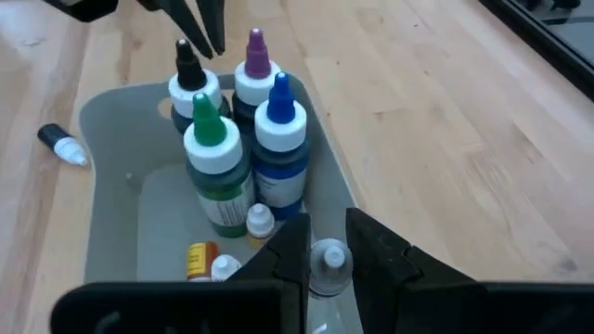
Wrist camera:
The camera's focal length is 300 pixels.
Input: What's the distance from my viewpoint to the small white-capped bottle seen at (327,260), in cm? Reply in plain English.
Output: The camera sees the small white-capped bottle seen at (327,260) at a depth of 8.9 cm.
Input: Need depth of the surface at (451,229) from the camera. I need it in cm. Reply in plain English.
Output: From where the picture was taken, the surface at (451,229) is about 23.4 cm away.
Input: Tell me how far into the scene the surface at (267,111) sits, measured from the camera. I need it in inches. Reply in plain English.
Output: Along the camera's viewing axis, the surface at (267,111) is 6.1 in out.
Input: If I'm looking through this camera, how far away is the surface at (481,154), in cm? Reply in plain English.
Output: The estimated depth of the surface at (481,154) from the camera is 28.2 cm.
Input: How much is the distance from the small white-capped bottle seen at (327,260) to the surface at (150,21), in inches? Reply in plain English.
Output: The distance separating the small white-capped bottle seen at (327,260) and the surface at (150,21) is roughly 15.7 in.
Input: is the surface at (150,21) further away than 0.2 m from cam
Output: Yes
